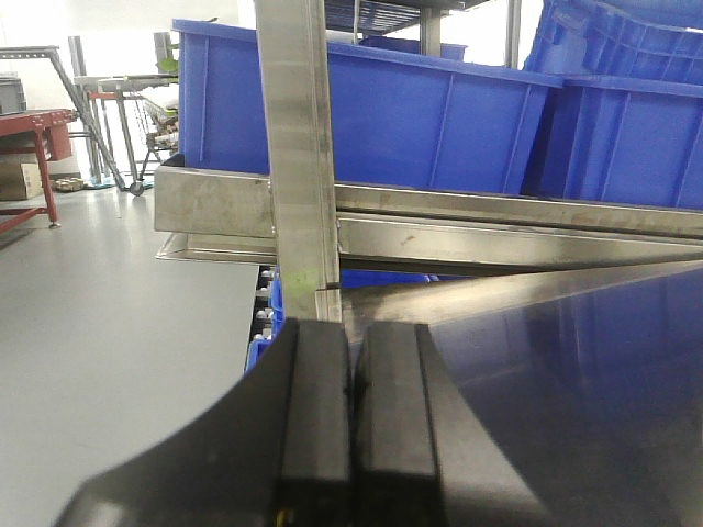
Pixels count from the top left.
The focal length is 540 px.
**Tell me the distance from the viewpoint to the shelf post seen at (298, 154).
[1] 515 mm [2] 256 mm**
1

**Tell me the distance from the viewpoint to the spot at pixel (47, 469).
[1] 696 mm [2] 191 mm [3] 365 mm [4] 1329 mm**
4

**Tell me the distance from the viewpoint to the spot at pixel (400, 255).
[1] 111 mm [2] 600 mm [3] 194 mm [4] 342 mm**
2

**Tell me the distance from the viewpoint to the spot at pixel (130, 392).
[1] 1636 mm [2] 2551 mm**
1

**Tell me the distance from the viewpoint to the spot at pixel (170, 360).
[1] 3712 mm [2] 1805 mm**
2

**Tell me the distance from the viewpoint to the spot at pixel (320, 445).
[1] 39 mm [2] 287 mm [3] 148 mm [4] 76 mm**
4

